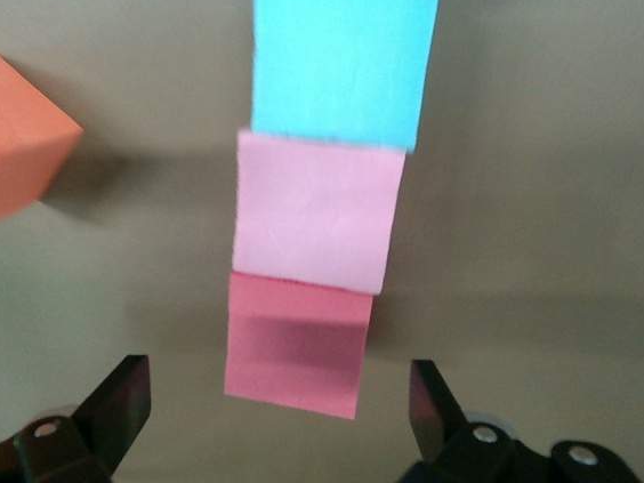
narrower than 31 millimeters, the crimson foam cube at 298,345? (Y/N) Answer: N
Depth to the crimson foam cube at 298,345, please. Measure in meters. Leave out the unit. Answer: 0.194
